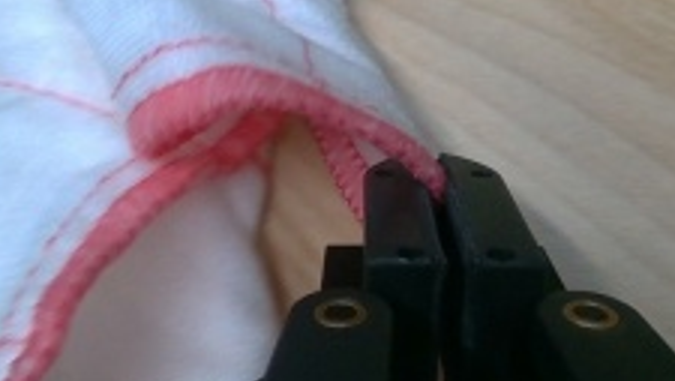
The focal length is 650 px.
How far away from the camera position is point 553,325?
69mm

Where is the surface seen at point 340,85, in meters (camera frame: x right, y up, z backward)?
(0.001, 0.016, -0.100)

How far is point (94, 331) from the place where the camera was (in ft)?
0.323

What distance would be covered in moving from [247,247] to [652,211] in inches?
2.67

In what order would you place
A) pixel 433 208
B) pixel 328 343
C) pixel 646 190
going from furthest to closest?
pixel 646 190 > pixel 433 208 > pixel 328 343

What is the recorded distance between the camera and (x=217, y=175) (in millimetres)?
104

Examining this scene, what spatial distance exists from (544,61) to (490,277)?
0.065 metres

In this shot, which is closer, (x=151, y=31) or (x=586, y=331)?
(x=586, y=331)

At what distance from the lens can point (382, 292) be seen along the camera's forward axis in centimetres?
7.5

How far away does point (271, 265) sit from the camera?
0.098 metres

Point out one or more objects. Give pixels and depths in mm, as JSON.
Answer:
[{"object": "cloth", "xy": [100, 16], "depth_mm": 118}]

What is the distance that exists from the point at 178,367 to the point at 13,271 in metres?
0.031

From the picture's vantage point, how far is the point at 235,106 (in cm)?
9.7

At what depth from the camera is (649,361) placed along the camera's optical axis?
6.2 centimetres

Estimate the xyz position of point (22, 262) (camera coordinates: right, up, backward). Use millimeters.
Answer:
(-48, -11, -101)

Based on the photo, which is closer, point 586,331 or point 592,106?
point 586,331

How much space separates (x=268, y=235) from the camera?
101 millimetres
